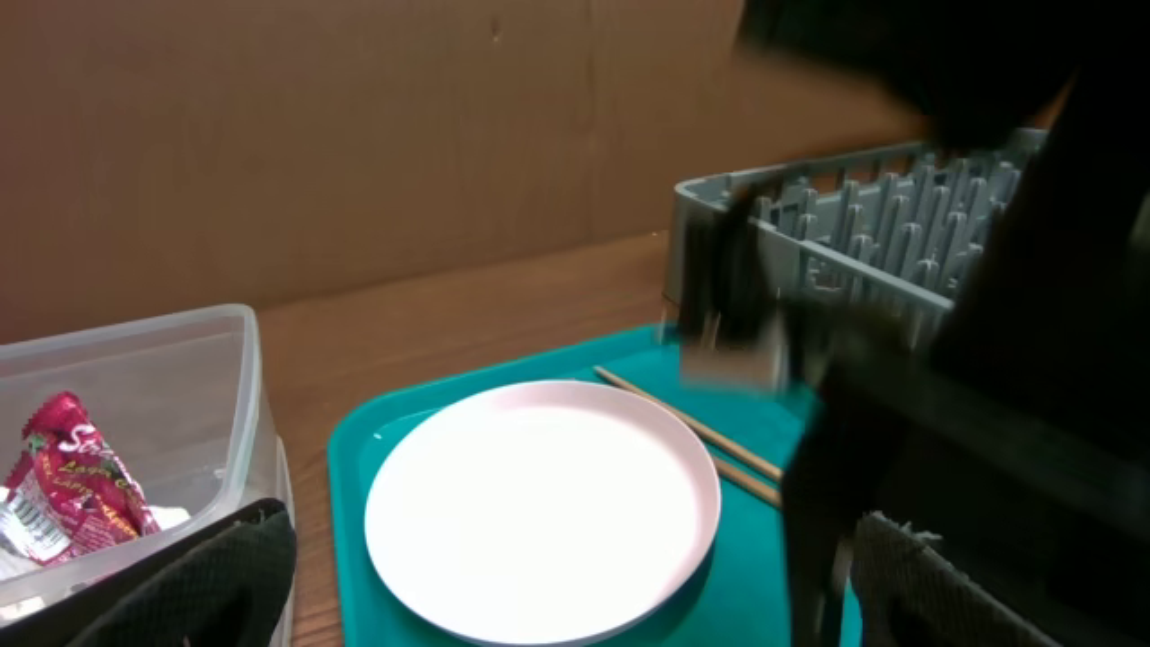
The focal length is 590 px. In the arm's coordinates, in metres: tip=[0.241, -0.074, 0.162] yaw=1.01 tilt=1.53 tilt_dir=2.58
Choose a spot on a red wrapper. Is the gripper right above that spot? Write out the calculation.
Red wrapper: pixel (74, 496)
Where the gripper would land: below the picture
Gap right in the picture ≈ -0.214 m
Gap up in the picture ≈ 0.111 m
Picture right, in the arm's axes = (cos(yaw), sin(yaw)) = (cos(1.01), sin(1.01)) = (0.532, 0.847)
Picture up, in the arm's axes = (-sin(yaw), cos(yaw)) = (-0.847, 0.532)
Move = gap right × picture right + gap up × picture up = -0.214 × (0.532, 0.847) + 0.111 × (-0.847, 0.532) = (-0.208, -0.122) m
New position = tip + move = (0.241, -0.074) + (-0.208, -0.122) = (0.033, -0.196) m
Distance to move = √((-0.208)² + (-0.122)²) = 0.241 m
Lined up (within 0.02 m)? 0.241 ≥ 0.02, so no
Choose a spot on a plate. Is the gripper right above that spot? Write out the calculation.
Plate: pixel (541, 514)
Where the gripper would land: below the picture
Gap right in the picture ≈ -0.022 m
Gap up in the picture ≈ 0.160 m
Picture right, in the arm's axes = (cos(yaw), sin(yaw)) = (cos(1.01), sin(1.01)) = (0.532, 0.847)
Picture up, in the arm's axes = (-sin(yaw), cos(yaw)) = (-0.847, 0.532)
Move = gap right × picture right + gap up × picture up = -0.022 × (0.532, 0.847) + 0.160 × (-0.847, 0.532) = (-0.147, 0.066) m
New position = tip + move = (0.241, -0.074) + (-0.147, 0.066) = (0.094, -0.008) m
Distance to move = √((-0.147)² + 0.066²) = 0.161 m
Lined up (within 0.02 m)? 0.161 ≥ 0.02, so no
